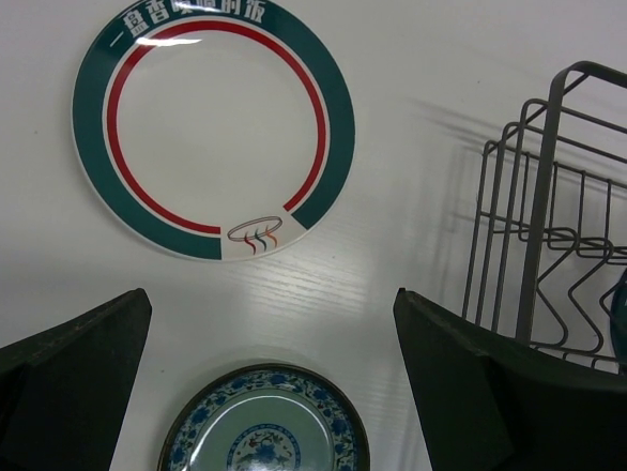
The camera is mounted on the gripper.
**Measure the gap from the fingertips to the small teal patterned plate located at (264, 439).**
0.194 metres

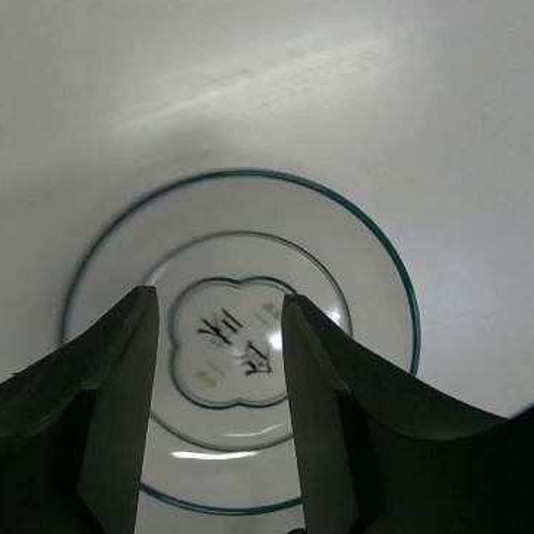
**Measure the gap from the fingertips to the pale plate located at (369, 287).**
0.205 metres

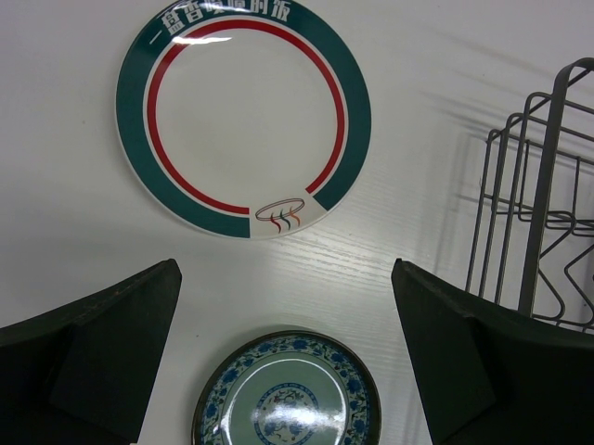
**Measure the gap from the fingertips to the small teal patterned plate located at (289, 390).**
0.187 metres

